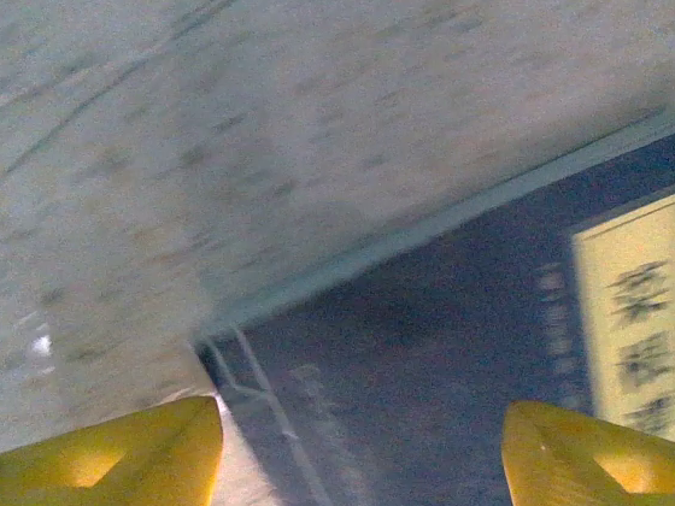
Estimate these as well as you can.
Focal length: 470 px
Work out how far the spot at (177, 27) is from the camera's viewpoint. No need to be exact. Maybe 0.08m.
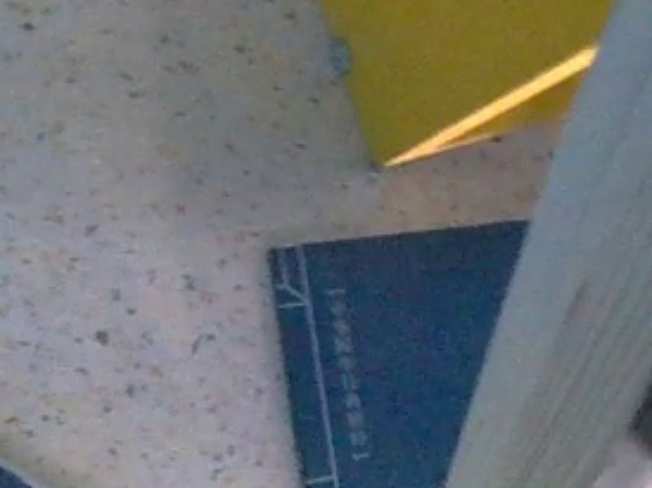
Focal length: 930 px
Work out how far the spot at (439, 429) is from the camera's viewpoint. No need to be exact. Maybe 0.27m.
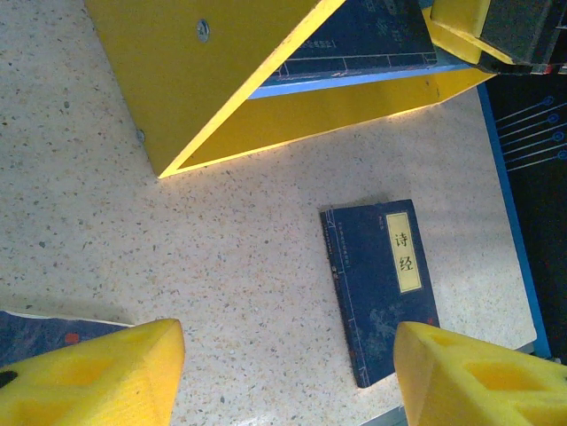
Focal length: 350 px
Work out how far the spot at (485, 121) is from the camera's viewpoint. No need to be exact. Maybe 0.68m.
